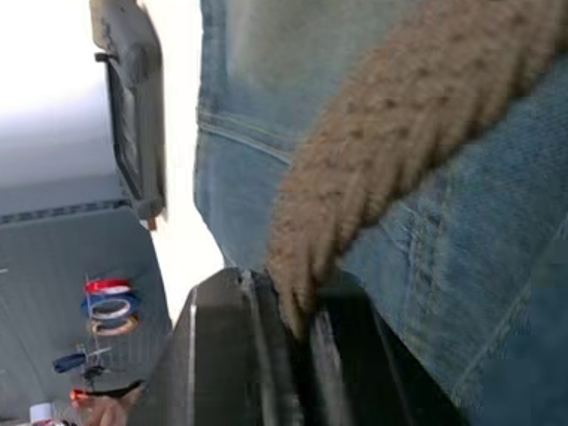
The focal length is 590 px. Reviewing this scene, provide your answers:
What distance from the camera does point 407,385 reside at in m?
0.063

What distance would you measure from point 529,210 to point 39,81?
832 millimetres

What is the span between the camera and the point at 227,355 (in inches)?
2.52

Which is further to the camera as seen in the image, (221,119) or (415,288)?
(221,119)

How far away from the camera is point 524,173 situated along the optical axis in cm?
11.4

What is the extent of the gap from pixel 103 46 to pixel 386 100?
55.3 centimetres

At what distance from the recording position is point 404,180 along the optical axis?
7.2cm

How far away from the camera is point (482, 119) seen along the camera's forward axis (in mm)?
75

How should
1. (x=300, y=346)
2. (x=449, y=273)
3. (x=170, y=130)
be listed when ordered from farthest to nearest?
(x=170, y=130)
(x=449, y=273)
(x=300, y=346)

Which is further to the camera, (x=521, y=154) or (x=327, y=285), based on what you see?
(x=521, y=154)

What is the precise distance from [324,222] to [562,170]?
0.179ft

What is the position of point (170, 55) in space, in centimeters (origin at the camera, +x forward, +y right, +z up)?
(49.0, -9.5, 13.0)

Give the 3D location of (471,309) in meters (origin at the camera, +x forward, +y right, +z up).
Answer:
(0.137, 0.043, -0.022)

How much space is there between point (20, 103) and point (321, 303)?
891mm

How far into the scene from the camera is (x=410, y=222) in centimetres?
15.4

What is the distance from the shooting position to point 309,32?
216mm

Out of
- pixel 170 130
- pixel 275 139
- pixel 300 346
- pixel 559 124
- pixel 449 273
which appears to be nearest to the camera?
pixel 300 346

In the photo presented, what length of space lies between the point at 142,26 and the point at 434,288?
44.5 cm

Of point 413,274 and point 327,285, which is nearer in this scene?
point 327,285

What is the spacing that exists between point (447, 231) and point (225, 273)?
77mm

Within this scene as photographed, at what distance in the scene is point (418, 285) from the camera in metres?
0.155

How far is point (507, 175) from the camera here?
0.118 m

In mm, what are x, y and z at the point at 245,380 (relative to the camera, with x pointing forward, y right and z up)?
(62, -4, -18)
